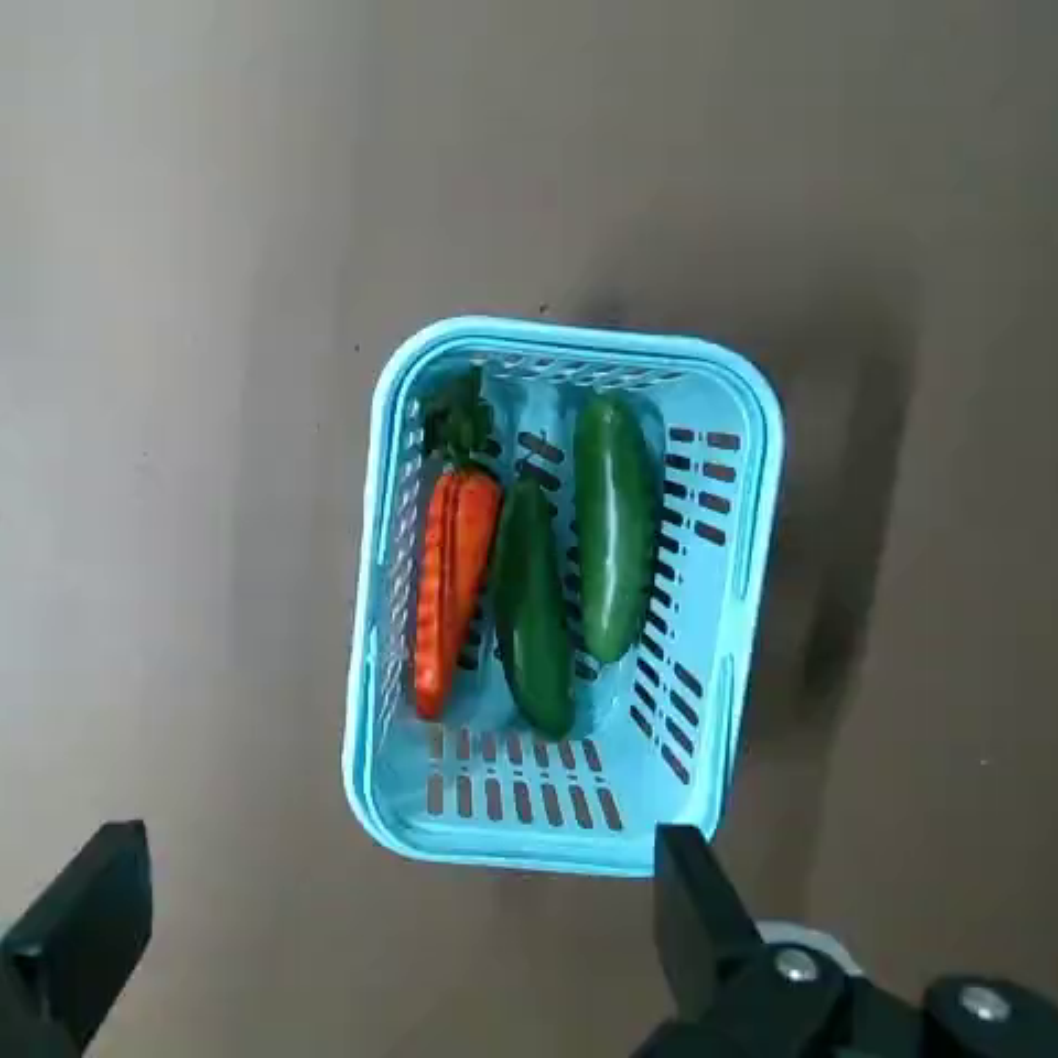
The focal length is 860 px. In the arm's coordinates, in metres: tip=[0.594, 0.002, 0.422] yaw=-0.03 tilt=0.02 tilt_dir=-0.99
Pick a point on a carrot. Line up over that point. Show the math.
Carrot: pixel (452, 585)
Going straight down, the gripper lands at: (435, 539)
Gap right in the picture ≈ 0.010 m
Gap up in the picture ≈ -0.030 m
Picture right, in the arm's axes = (cos(yaw), sin(yaw)) = (cos(-0.03), sin(-0.03)) = (1.000, -0.030)
Picture up, in the arm's axes = (-sin(yaw), cos(yaw)) = (0.030, 1.000)
Move = gap right · picture right + gap up · picture up = 0.010 · (1.000, -0.030) + (-0.030) · (0.030, 1.000) = (0.009, -0.030) m
Target = tip + move = (0.594, 0.002) + (0.009, -0.030) = (0.603, -0.028) m
Distance to move = √(0.009² + (-0.030)²) = 0.031 m
Already lined up (within 0.02 m)? 0.031 ≥ 0.02, so no
